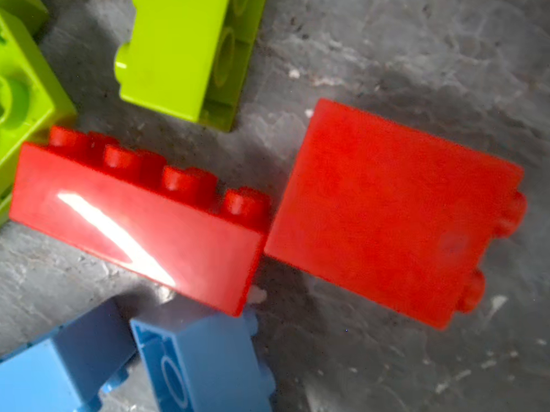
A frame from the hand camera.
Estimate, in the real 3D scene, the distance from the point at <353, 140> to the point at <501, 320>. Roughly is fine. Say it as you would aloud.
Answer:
sixty-six millimetres
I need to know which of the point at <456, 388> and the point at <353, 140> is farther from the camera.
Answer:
the point at <456, 388>
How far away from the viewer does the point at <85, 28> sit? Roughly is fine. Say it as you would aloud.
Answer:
one hundred nine millimetres
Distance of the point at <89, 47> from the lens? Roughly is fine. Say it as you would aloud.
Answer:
one hundred ten millimetres
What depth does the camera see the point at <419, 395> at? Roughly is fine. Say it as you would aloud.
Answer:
one hundred eight millimetres
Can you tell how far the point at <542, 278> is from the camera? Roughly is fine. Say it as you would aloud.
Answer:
one hundred two millimetres
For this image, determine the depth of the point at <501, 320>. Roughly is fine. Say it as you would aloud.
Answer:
one hundred four millimetres
